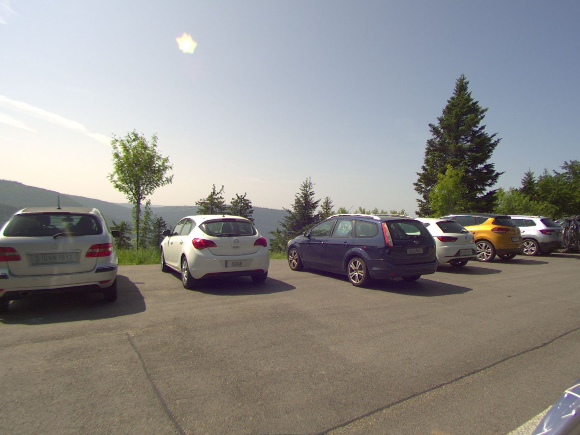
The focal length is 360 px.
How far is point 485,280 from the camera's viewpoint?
8377 millimetres

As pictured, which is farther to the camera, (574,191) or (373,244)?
(574,191)

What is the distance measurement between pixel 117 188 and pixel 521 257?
1487 centimetres

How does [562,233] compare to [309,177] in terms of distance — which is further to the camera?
[309,177]

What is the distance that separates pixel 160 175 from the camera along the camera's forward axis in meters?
12.9

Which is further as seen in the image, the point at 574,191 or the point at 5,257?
the point at 574,191

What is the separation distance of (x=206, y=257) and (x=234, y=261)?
21.9 inches

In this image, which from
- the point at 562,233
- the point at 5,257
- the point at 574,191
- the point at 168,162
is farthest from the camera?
the point at 574,191

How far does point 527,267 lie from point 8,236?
40.5ft

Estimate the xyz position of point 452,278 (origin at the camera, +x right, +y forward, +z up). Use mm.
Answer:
(3857, 8562, -1397)

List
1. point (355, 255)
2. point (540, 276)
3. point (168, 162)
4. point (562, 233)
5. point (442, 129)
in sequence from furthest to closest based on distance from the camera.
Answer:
point (442, 129) → point (562, 233) → point (168, 162) → point (540, 276) → point (355, 255)

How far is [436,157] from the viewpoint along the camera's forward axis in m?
25.3

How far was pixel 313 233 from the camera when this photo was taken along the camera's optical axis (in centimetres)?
938

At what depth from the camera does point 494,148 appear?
25.4 meters

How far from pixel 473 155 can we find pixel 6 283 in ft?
83.7

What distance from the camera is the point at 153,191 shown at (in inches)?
536

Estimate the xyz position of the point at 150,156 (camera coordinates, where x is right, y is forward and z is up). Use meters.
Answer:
(-4.98, 12.83, 2.10)

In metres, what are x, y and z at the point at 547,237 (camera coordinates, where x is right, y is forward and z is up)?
(9.98, 14.00, -0.75)

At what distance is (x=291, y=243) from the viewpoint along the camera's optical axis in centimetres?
1007

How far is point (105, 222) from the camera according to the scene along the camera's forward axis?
24.0 feet

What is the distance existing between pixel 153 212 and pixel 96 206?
23.9 feet

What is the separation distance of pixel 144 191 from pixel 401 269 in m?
9.96

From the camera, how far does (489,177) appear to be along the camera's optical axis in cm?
2489
